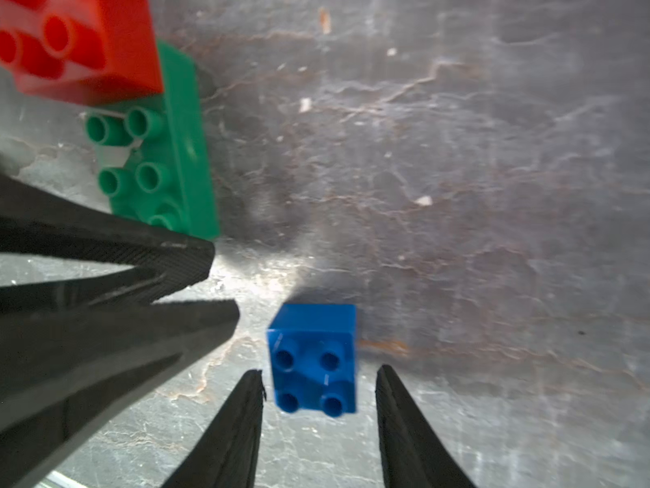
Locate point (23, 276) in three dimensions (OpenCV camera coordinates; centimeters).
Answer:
(-15.8, 1.6, 13.9)

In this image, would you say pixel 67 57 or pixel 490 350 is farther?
pixel 490 350

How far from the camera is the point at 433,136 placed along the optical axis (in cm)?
9.3

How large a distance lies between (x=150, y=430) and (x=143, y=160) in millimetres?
139

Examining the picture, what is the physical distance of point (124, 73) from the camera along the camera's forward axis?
70 mm

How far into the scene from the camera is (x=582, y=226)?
0.09 m

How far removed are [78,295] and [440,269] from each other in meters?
0.12

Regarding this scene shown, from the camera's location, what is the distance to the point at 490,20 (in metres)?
0.08

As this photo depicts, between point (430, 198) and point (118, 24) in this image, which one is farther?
point (430, 198)

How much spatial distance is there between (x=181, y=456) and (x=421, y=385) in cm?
13.3

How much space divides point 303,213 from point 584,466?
144 millimetres

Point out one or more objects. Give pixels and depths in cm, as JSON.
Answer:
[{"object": "blue brick", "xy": [312, 358], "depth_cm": 9.7}, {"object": "dark green bar", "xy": [181, 148], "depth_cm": 9.1}, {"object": "red brick", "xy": [80, 51], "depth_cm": 6.4}, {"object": "desk", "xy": [482, 169], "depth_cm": 9.3}]

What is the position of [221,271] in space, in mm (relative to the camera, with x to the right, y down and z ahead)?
(-45, 11, 118)

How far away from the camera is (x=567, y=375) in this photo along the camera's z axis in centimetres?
10.5

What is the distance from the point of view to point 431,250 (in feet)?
0.33

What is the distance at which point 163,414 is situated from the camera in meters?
0.14

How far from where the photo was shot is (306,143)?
0.328 ft

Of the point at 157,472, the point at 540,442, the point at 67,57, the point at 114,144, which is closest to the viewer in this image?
the point at 67,57
